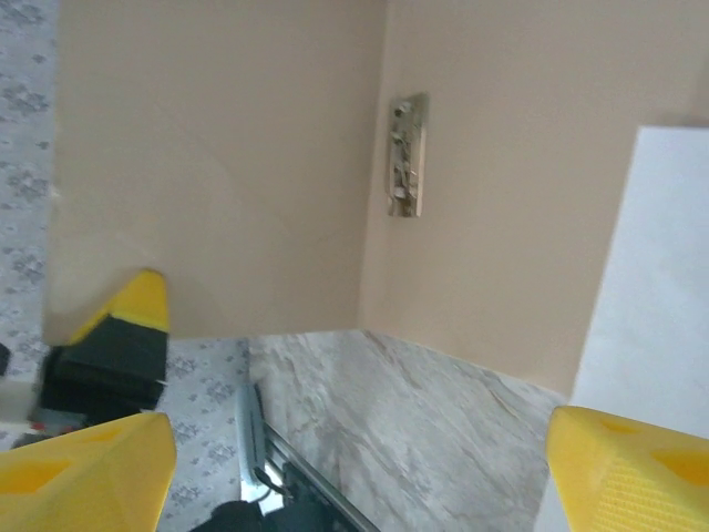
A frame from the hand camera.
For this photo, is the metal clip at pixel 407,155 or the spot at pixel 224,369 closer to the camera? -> The metal clip at pixel 407,155 is closer.
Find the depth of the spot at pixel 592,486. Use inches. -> Estimated at 3.1 inches.
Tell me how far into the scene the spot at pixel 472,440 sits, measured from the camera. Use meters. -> Approximately 0.325 meters.
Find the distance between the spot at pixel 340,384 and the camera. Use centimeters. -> About 48.1 centimeters from the camera.
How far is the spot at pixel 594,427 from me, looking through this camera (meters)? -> That's 0.078 meters.
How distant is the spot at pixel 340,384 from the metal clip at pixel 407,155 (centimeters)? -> Around 25.9 centimeters, point to point.
